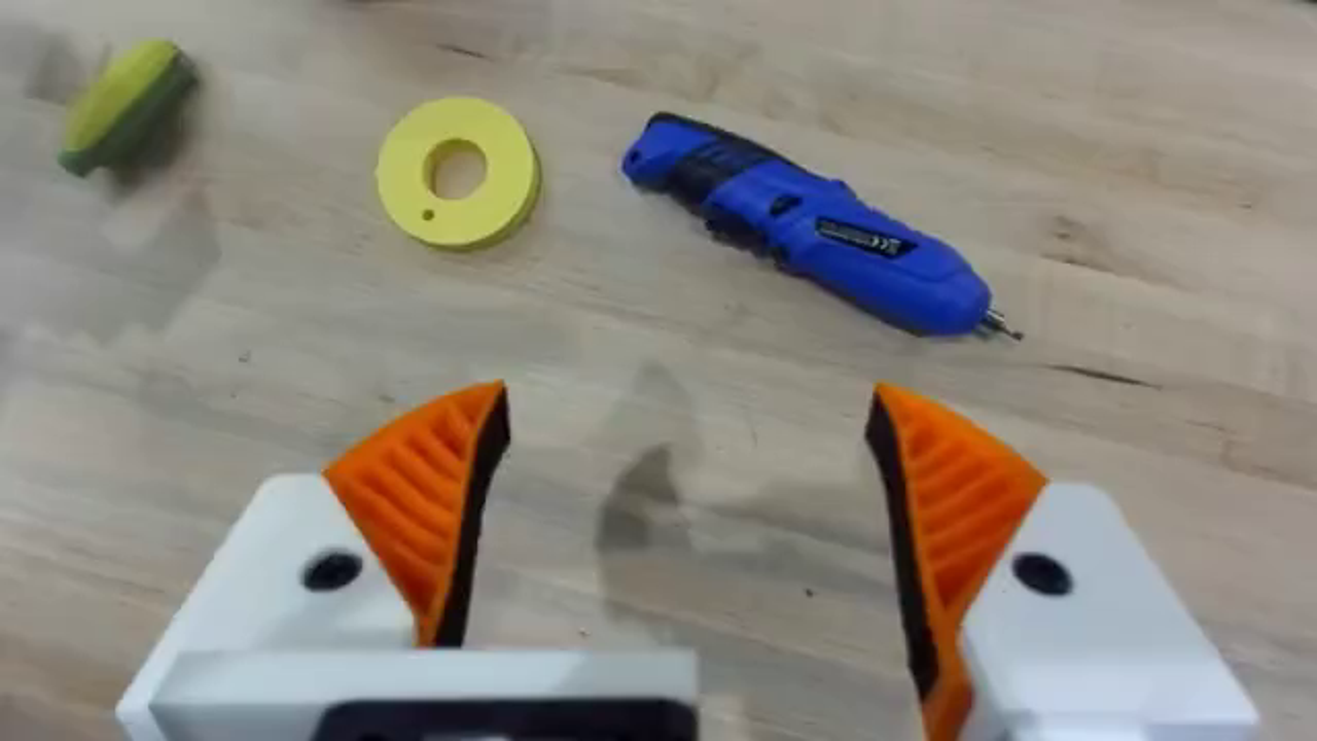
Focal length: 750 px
Query: From the image, estimate how long the screwdriver at 811,223 really is.
Result: 22.3 cm, roughly.
Query: Determine whether the screwdriver at 811,223 is wider than 2 cm.
Result: yep
Query: What's the camera depth reading for the screwdriver at 811,223?
Result: 38.7 cm.
